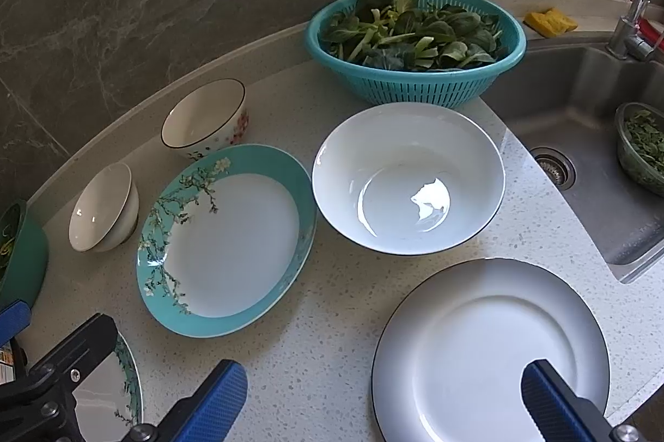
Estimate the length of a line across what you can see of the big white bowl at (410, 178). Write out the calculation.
Real size ≈ 17.0 cm
Opposite edges: (311, 179), (505, 179)
Size in the image = 505 - 311 = 194 px
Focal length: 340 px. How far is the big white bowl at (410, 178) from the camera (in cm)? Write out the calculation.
Depth = focal length · real size / size in the image = 340 · 17.0 / 194 = 29.8 cm
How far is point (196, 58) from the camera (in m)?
0.345
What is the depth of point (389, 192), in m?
0.324
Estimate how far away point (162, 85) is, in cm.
34.4
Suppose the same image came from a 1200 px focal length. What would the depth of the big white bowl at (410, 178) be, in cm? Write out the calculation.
Depth = focal length · real size / size in the image = 1200 · 17.0 / 194 = 105.2 cm
